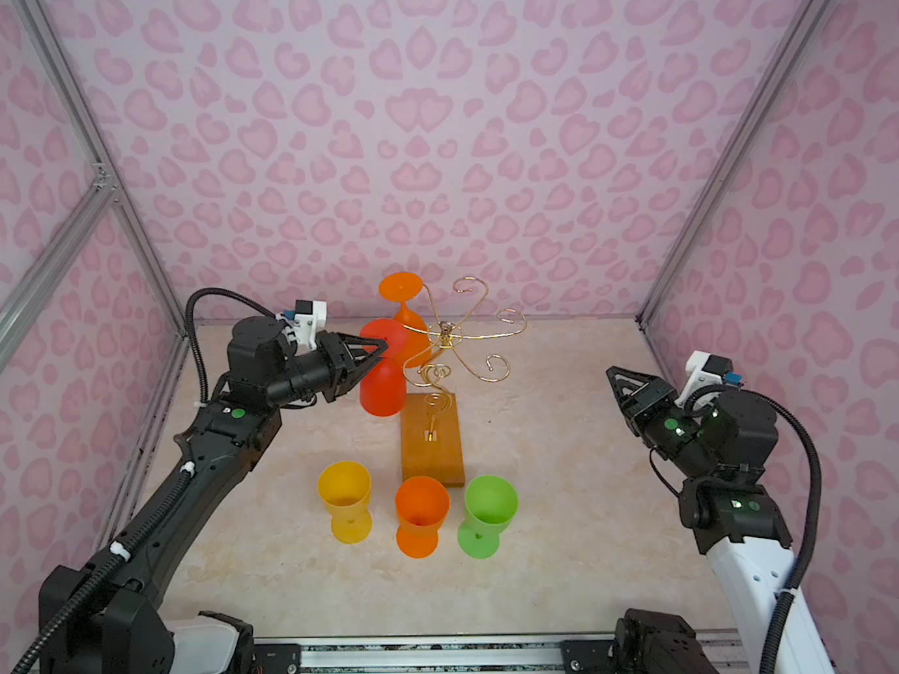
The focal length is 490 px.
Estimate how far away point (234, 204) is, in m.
1.02
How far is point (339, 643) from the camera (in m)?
0.78
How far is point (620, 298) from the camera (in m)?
1.23
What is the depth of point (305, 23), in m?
0.78
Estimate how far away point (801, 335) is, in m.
0.82
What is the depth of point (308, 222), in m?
1.06
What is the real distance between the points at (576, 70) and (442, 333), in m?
0.52
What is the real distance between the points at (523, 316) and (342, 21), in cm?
76.3
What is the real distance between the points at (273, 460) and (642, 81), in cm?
97.2
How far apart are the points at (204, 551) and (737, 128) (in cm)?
123.8
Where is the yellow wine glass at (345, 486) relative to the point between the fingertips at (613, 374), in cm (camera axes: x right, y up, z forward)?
-41.2, -19.4, 10.1
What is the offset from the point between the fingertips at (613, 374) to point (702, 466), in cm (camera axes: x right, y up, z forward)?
3.4, -10.5, -15.3
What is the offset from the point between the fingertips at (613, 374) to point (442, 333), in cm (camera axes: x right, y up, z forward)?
-25.4, 6.3, 3.3
